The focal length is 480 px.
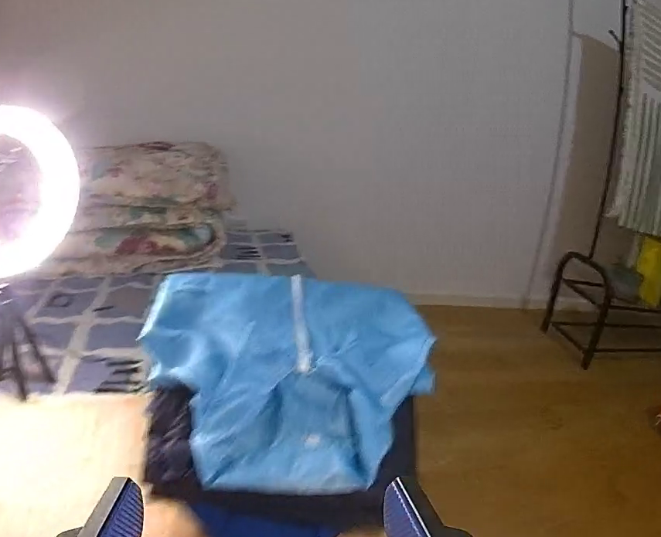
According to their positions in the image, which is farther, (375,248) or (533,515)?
(375,248)

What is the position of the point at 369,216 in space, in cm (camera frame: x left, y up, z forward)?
(-16.6, 21.8, 198.1)

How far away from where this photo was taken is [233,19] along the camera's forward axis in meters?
1.597

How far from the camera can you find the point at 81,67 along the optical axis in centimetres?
150.2

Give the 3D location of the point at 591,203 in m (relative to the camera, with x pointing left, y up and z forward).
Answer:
(-1.328, 0.385, 2.161)

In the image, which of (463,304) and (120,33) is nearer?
(120,33)

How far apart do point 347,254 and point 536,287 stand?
3.316 ft

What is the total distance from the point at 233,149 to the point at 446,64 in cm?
94.6

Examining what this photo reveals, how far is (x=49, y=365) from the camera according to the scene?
2.730 ft

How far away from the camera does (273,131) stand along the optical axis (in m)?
1.780

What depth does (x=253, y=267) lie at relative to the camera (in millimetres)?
1451

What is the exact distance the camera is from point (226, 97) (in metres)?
1.694

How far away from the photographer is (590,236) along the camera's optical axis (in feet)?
7.284

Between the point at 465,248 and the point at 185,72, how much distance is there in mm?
1389

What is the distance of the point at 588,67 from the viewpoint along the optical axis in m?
1.944

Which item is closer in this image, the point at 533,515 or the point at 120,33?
the point at 533,515

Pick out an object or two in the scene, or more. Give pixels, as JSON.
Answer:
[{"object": "clothes rack", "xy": [605, 176]}, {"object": "light blue garment", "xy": [289, 380]}]

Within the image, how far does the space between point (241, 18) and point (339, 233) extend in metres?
0.957
